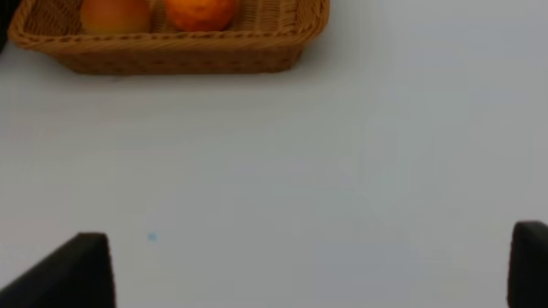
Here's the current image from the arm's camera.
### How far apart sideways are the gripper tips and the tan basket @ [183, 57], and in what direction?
9.6 cm to the left

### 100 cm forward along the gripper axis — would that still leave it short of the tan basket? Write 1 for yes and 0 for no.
0

